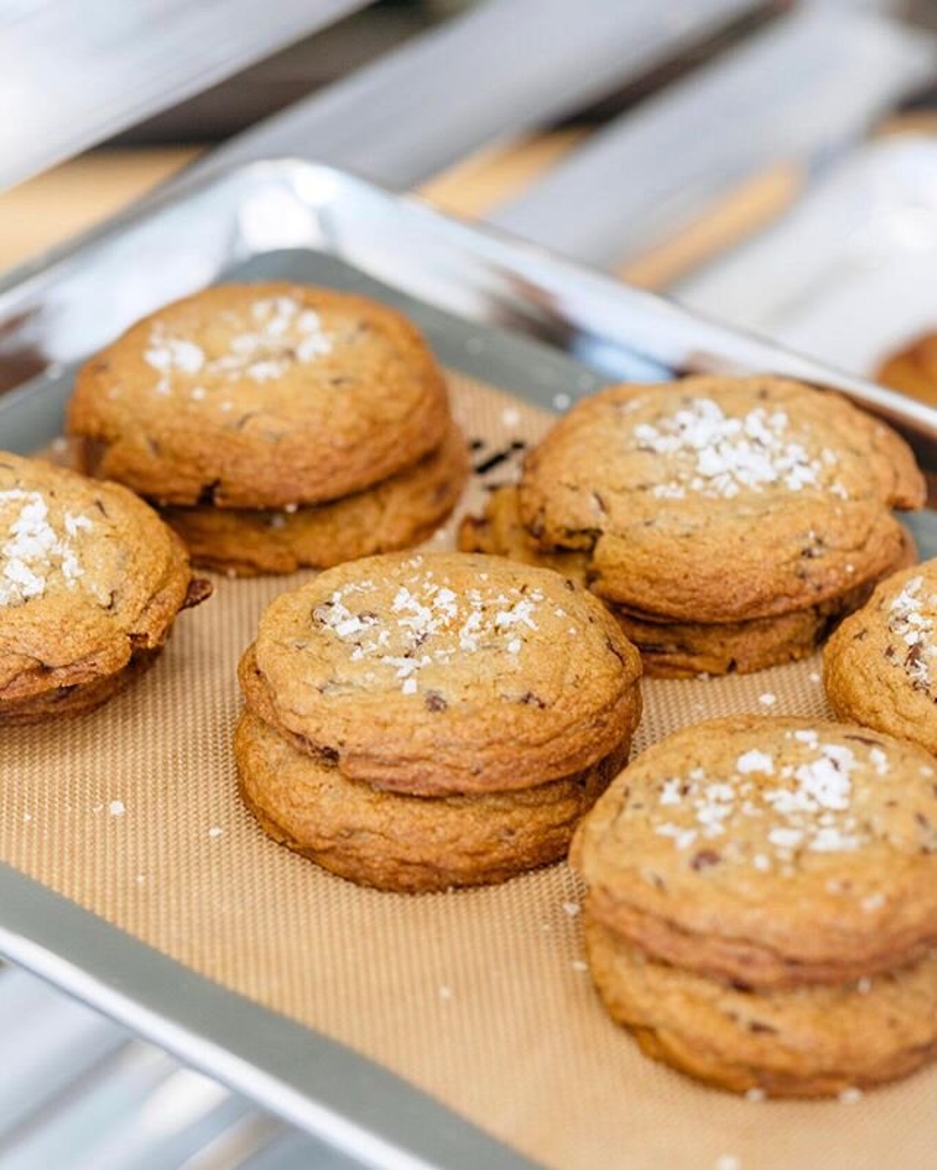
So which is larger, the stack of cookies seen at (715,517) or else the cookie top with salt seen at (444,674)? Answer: The stack of cookies.
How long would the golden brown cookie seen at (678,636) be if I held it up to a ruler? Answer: 8.5 centimeters.
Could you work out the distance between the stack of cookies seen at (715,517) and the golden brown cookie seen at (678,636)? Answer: 2.9 centimeters.
